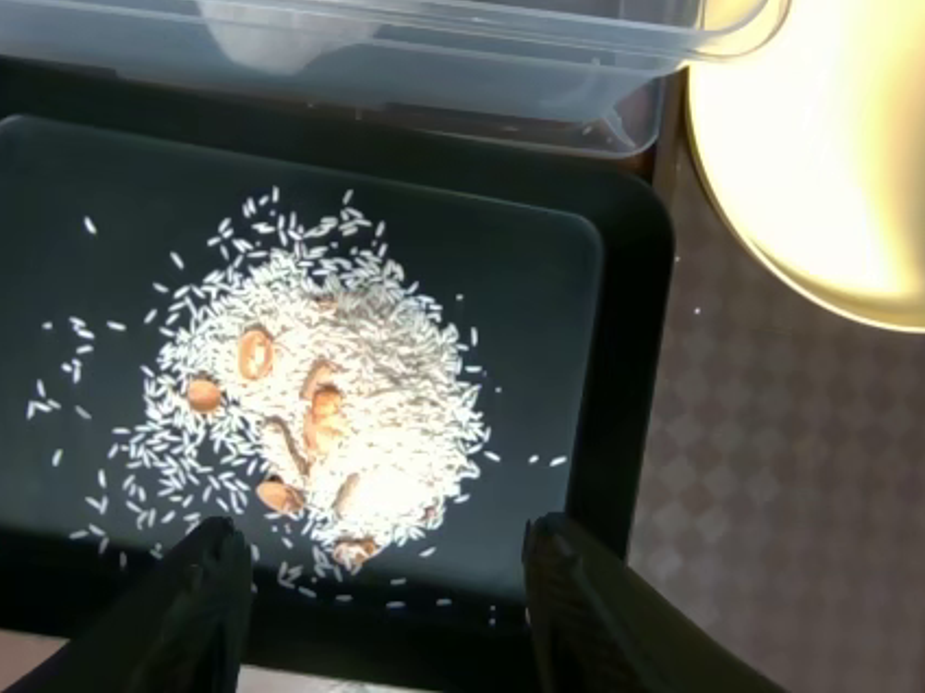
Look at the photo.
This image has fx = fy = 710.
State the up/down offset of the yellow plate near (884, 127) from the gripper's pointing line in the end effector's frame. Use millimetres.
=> Up by 10 millimeters.
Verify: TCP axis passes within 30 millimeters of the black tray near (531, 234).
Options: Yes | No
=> No
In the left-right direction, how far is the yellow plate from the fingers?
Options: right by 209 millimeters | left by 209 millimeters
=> right by 209 millimeters
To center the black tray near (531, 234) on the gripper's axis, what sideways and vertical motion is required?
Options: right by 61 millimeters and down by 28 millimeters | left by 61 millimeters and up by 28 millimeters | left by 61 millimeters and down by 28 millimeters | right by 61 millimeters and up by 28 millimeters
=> right by 61 millimeters and down by 28 millimeters
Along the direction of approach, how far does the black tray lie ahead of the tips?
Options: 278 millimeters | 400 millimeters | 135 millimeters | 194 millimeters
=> 194 millimeters
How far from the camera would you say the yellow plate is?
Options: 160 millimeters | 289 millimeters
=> 289 millimeters
